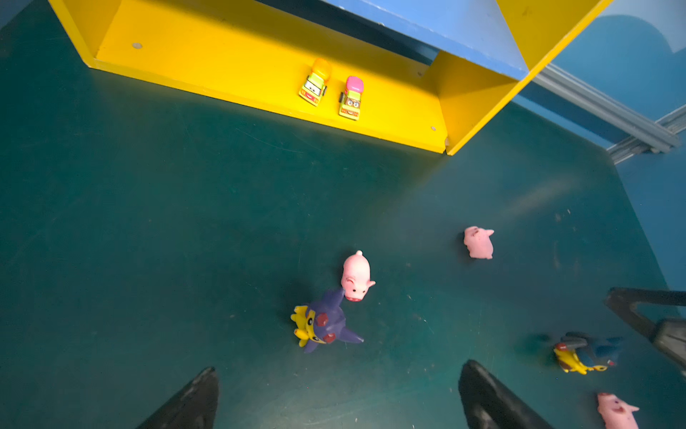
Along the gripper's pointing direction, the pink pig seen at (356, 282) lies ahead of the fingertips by 14 centimeters.
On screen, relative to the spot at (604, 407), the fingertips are higher.
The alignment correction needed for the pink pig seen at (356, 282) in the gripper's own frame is 2 centimeters to the right and 6 centimeters down.
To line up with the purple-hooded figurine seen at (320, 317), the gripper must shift left.
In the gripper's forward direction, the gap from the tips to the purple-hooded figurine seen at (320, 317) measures 9 centimeters.
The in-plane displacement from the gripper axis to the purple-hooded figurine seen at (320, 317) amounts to 1 centimeter to the left and 5 centimeters down.
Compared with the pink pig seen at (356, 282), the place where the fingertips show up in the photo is lower.
